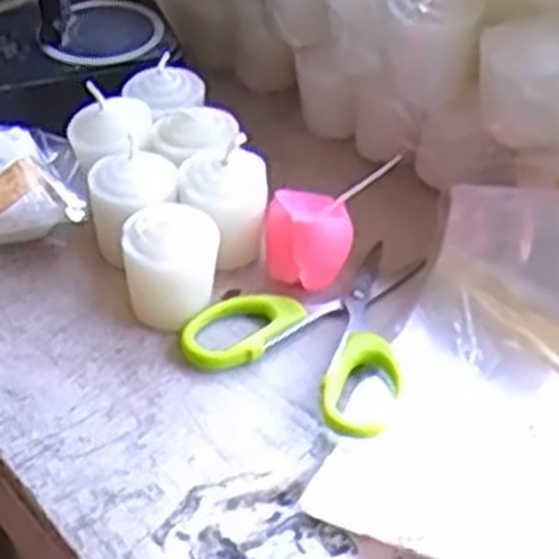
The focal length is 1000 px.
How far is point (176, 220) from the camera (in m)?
0.413
